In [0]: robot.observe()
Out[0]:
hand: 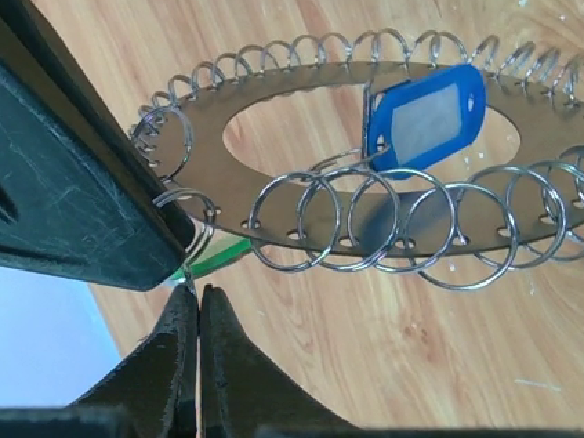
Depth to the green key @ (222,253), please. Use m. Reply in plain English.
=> The photo places the green key @ (222,253) at a depth of 0.138 m.
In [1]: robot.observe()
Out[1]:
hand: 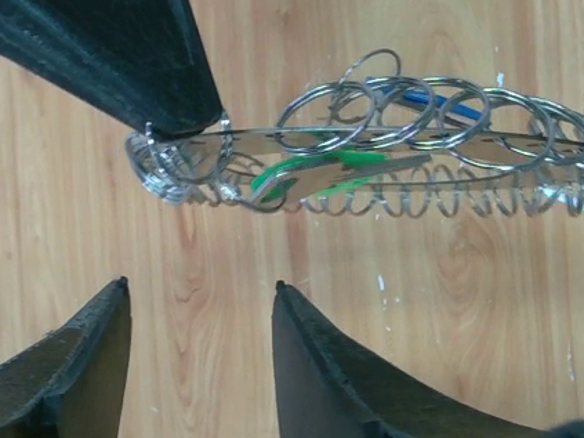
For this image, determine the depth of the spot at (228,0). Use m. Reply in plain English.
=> Seen from the camera, the spot at (228,0) lies at a depth of 0.415 m.
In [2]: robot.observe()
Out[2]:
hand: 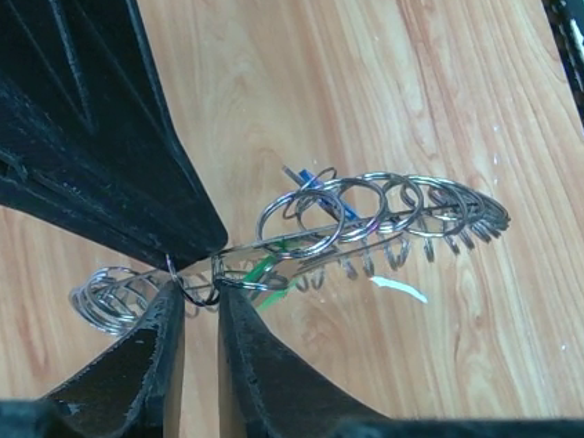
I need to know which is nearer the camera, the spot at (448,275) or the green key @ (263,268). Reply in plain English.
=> The nearer to the camera, of the spot at (448,275) and the green key @ (263,268), is the green key @ (263,268).
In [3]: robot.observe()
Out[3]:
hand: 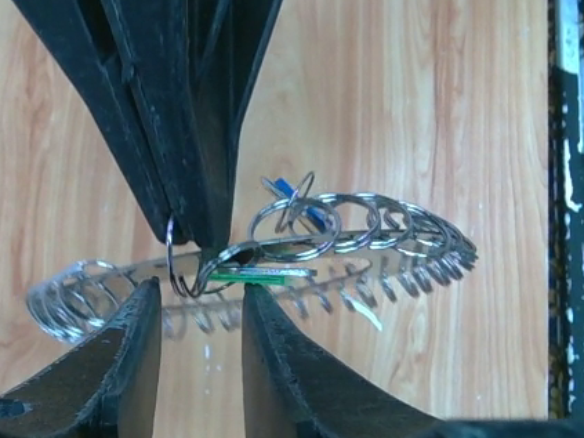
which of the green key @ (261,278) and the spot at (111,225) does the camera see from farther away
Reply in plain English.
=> Of the pair the green key @ (261,278) and the spot at (111,225), the one farther out is the spot at (111,225).
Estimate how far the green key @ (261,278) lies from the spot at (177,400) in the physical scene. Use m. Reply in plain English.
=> The spot at (177,400) and the green key @ (261,278) are 0.286 m apart.
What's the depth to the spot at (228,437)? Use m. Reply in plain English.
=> The spot at (228,437) lies at roughly 0.394 m from the camera.
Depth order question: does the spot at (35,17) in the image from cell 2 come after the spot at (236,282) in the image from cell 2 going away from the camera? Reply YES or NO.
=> NO
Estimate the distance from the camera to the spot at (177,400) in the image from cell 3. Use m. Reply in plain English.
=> The camera sees the spot at (177,400) in the image from cell 3 at a depth of 0.401 m.
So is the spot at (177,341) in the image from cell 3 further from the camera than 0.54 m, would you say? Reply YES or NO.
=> NO
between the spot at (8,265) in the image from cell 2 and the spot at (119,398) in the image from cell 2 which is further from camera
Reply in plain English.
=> Between the spot at (8,265) in the image from cell 2 and the spot at (119,398) in the image from cell 2, the object deeper in the scene is the spot at (8,265) in the image from cell 2.
